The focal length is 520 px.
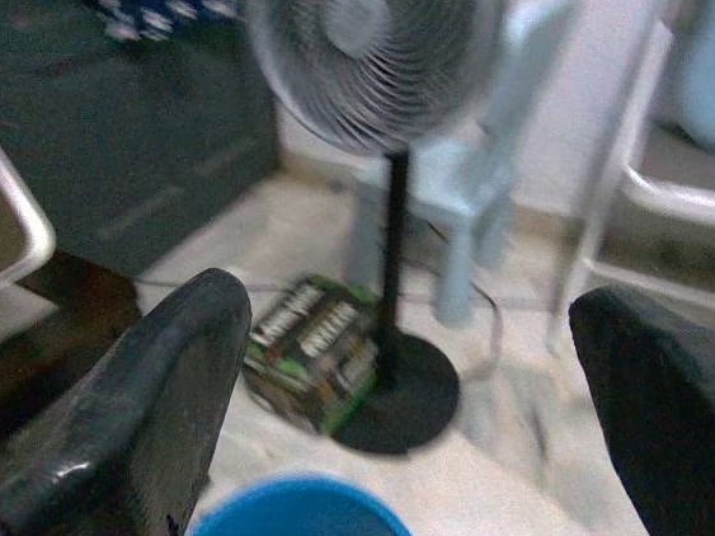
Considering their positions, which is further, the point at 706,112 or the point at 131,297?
the point at 706,112

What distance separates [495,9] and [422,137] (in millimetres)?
124

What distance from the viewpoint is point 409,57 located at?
479mm

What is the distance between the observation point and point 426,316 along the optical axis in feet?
3.616

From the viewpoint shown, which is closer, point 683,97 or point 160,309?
point 160,309

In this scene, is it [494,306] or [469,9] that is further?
[494,306]

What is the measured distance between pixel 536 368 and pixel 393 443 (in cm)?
33.0

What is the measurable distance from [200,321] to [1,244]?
439mm

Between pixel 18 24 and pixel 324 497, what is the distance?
2.910 feet

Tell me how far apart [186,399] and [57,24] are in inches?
42.18

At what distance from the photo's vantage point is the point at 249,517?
571 mm

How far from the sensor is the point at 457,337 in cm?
105.5

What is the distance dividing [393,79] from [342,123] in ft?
0.235

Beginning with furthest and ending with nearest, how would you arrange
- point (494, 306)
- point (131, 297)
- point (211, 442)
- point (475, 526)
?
point (494, 306) → point (475, 526) → point (131, 297) → point (211, 442)

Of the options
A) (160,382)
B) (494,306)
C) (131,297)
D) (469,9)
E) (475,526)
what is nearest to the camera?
(160,382)

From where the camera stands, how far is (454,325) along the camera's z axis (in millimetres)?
1080

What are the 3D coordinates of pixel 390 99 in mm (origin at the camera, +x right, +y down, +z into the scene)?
(32, -163, 503)

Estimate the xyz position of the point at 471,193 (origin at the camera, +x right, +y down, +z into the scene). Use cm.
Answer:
(21.7, -14.0, 97.8)

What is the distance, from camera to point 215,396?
0.278 feet

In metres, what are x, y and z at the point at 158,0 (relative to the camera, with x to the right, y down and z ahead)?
(-0.357, -0.479, 0.932)

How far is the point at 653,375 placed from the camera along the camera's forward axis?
7.3cm

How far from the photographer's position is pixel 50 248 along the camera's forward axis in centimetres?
45.6

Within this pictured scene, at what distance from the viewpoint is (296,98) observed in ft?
1.795
